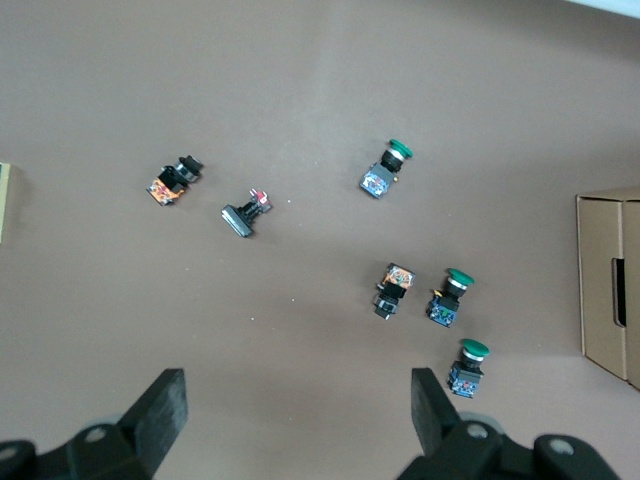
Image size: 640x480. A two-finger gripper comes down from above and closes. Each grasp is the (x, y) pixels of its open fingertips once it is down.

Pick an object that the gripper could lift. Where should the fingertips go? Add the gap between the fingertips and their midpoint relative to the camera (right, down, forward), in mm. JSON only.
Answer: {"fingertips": [[447, 355], [488, 372]], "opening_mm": 68, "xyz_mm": [217, 183, 575]}

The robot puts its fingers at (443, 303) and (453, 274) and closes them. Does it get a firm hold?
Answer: No

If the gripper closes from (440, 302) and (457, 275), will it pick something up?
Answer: No

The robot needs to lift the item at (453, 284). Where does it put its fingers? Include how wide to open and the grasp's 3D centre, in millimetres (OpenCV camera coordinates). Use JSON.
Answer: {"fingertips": [[427, 286], [462, 302]], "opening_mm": 57, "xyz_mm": [178, 77, 563]}

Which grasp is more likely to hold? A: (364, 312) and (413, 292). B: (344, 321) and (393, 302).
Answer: A

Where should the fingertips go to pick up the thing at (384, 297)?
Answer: [[371, 280], [405, 298]]

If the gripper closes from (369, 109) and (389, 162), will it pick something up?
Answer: No

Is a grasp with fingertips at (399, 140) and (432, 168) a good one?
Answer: No

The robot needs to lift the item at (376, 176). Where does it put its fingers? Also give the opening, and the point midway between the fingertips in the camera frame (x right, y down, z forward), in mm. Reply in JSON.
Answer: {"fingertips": [[368, 157], [402, 183]], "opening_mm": 59, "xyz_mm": [88, -99, 542]}

